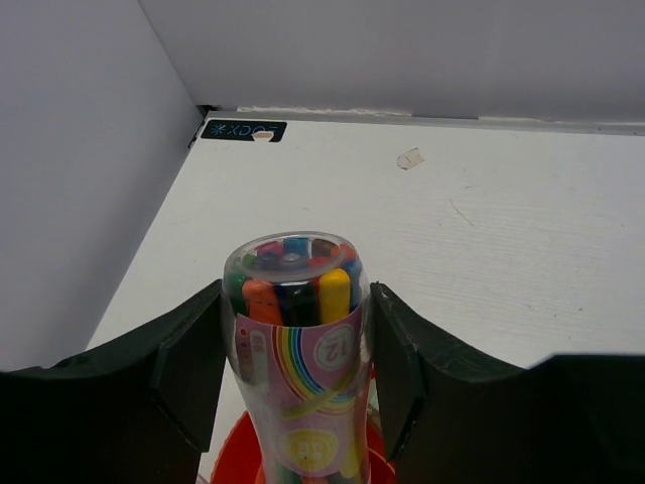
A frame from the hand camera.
Prompt: Compute the real length of the yellow-capped highlighter at (335, 284). Use a full sentence.
Response: Measured along its longest side, the yellow-capped highlighter at (335, 284) is about 1.5 cm.

Prompt: If I'm looking through this camera, how far away is the yellow-capped highlighter at (335, 284)? Use a full sentence.
Response: The yellow-capped highlighter at (335, 284) has a depth from the camera of 11.2 cm.

